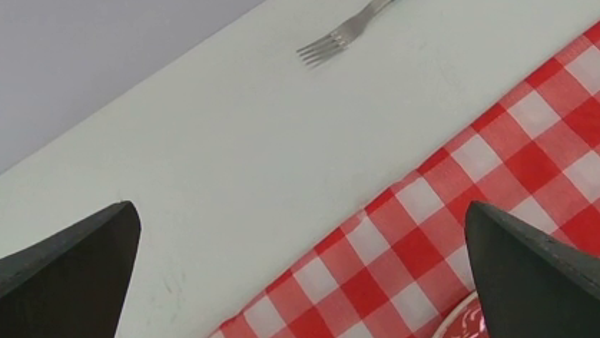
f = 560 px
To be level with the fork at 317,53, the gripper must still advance 34.0 centimeters.
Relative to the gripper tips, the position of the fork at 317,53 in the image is higher.
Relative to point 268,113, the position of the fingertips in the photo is lower.
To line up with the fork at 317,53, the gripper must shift right.
